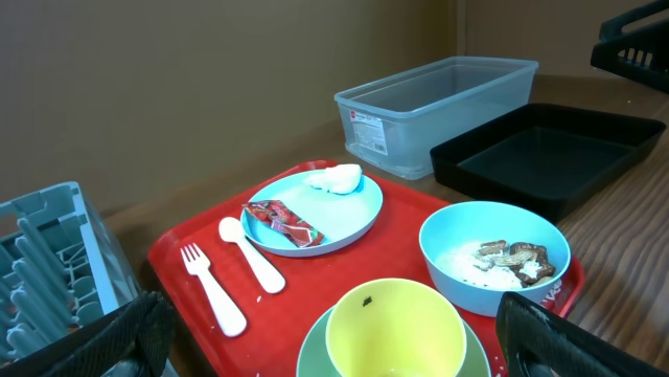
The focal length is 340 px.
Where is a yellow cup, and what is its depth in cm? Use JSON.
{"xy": [395, 336], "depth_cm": 22.8}
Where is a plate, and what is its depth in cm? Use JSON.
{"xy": [342, 215], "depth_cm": 43.9}
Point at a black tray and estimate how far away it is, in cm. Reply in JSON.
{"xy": [535, 160], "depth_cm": 48.5}
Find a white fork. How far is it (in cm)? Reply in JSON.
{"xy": [231, 318], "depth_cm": 31.5}
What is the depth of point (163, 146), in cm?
56.7
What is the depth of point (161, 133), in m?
0.558
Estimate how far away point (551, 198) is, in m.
0.340
